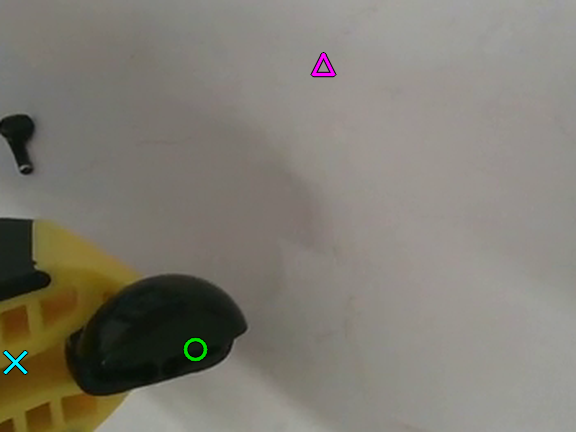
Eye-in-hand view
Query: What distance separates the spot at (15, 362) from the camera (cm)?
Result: 17.7
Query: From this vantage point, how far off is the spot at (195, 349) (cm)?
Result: 17.8
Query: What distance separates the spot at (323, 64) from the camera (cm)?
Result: 23.7
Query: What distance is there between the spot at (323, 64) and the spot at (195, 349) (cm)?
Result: 11.6
